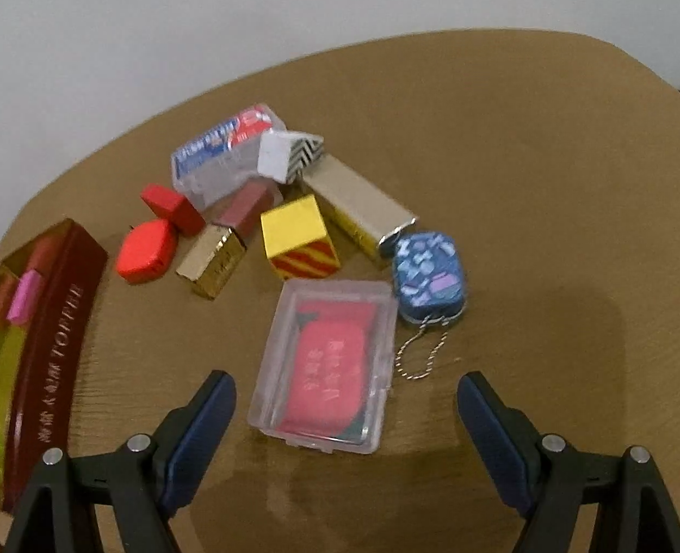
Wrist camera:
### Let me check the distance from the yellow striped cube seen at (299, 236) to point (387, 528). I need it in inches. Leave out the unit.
5.3

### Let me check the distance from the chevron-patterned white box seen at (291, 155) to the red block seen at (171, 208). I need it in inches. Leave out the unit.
3.6

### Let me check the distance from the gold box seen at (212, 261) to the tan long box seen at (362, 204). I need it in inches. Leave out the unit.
3.5

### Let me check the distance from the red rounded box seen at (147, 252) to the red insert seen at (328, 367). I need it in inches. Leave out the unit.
5.9

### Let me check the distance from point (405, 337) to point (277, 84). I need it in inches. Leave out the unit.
12.5

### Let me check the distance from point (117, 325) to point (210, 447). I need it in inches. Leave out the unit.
6.1

